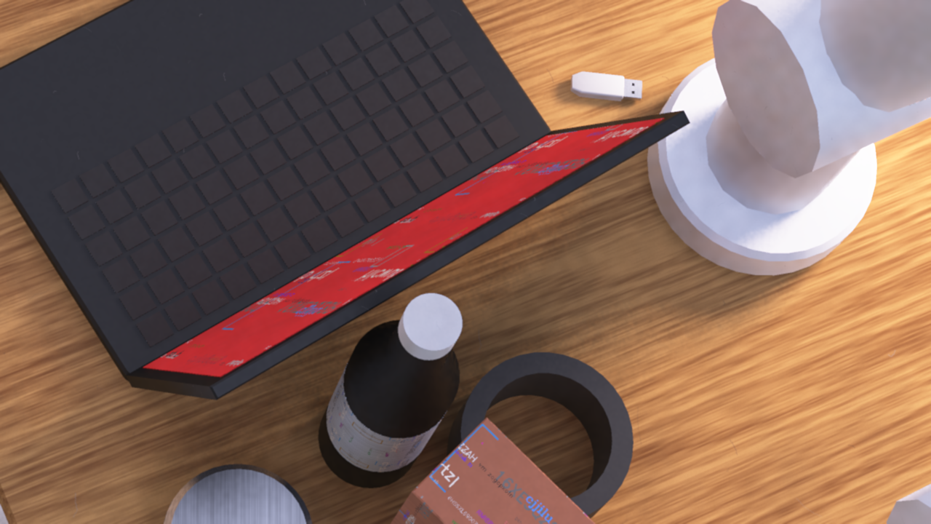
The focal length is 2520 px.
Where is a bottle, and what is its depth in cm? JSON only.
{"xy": [393, 394], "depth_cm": 131.5}
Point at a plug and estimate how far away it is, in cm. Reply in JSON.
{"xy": [606, 86], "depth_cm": 156.4}
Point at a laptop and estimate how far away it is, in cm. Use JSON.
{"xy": [273, 169], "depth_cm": 150.4}
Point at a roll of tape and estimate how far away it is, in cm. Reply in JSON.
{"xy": [573, 395], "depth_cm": 147.8}
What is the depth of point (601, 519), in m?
1.483
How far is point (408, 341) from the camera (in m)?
1.258
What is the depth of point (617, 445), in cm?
144.8
